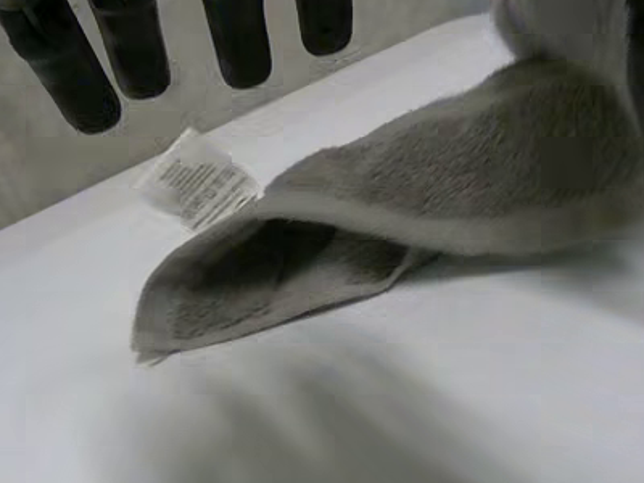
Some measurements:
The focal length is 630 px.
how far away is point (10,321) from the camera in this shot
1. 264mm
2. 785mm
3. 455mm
3
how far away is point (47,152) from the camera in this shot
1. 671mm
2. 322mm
1
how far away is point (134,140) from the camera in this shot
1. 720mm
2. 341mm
1
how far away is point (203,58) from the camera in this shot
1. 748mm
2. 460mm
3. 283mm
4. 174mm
1
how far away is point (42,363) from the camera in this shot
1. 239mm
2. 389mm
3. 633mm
2
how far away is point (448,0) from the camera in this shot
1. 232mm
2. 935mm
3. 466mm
2
